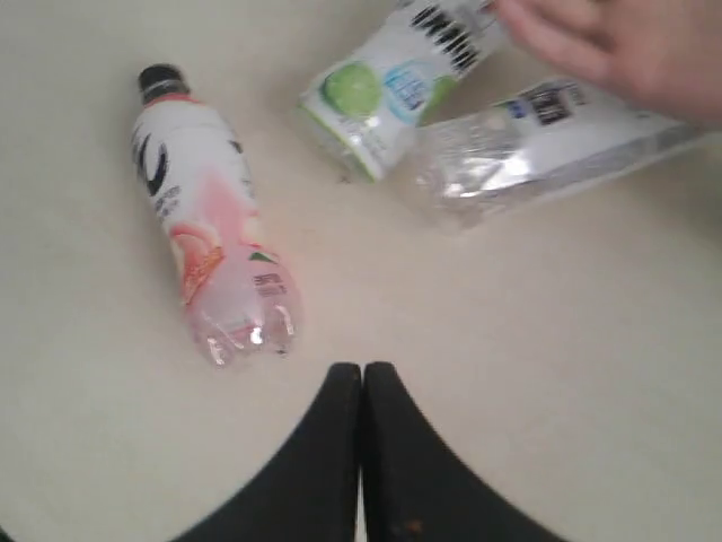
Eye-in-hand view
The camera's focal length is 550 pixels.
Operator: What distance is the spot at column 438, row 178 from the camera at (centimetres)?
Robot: ~30.5cm
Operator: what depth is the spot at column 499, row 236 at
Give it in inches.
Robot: ~13.7in
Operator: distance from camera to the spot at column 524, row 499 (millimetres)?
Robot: ~305mm
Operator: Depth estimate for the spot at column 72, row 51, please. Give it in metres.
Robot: ~0.470m
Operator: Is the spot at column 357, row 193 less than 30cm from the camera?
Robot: no
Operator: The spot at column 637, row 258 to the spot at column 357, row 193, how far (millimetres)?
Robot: ~178mm
